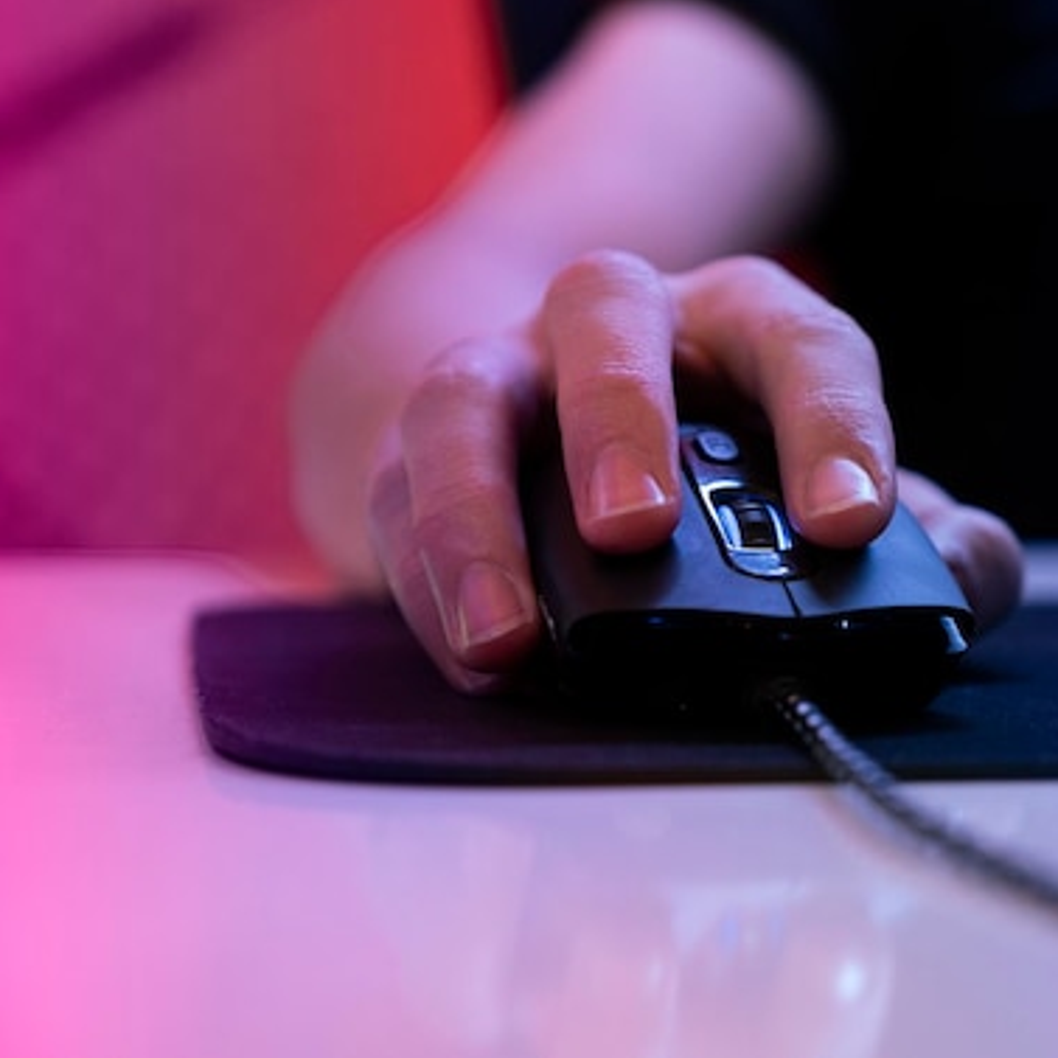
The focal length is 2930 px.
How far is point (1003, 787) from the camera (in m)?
0.408
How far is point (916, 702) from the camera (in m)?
0.444
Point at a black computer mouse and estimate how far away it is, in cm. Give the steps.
Pixel: (739, 599)
Opposite edges: (537, 571), (969, 632)
Size in pixels = √((969 - 537)² + (632 - 571)²) = 436 px
Physical size ≈ 6.4 cm
Distance = focal length × physical size / size in pixels = 2930 × 6.4 / 436 = 43.0 cm
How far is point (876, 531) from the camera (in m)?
0.435
